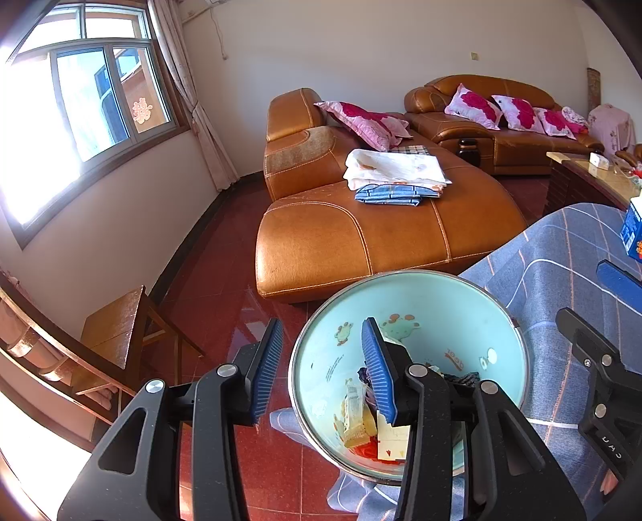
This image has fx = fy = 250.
the orange leather sofa at (361, 237) z distance from camera = 75.4 centimeters
the pale blue trash bin at (442, 304) z distance from camera = 26.8 centimeters
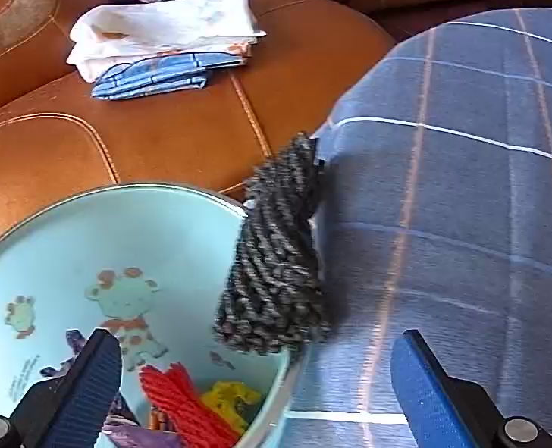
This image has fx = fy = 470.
the surface at (534, 180) z distance from camera = 24.0 centimeters
the dark grey knitted cloth at (277, 252) z distance from camera = 19.3 centimeters
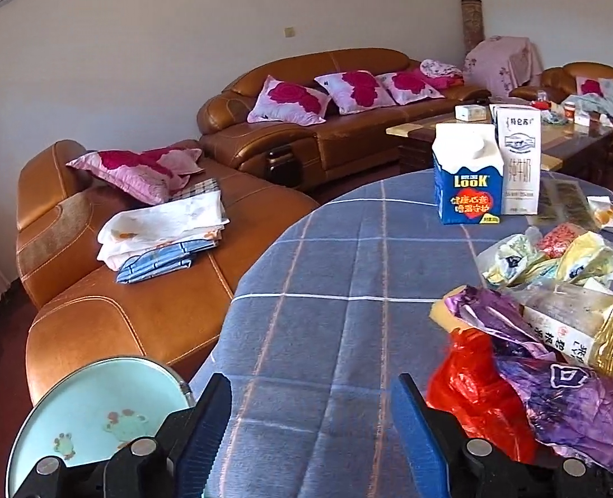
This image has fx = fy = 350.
the red plastic bag at (472, 392) z distance from camera = 15.8 centimeters
the purple wrapper at (567, 392) z distance from camera = 11.9 centimeters
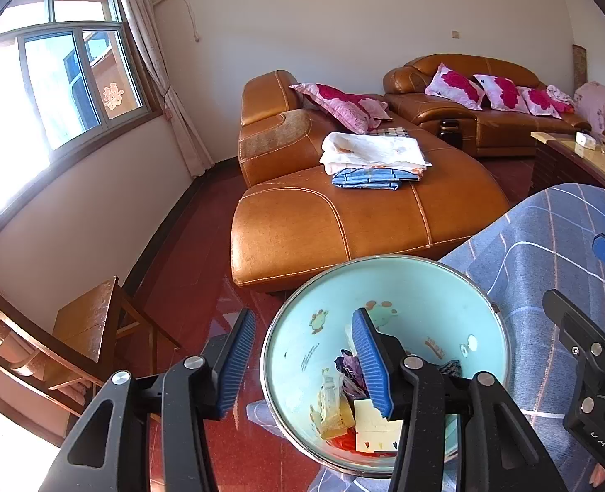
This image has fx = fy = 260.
the collected trash at (352, 410) z distance from camera = 26.6 centimeters
the red tiled floor at (236, 447) z distance from camera = 60.4 centimeters
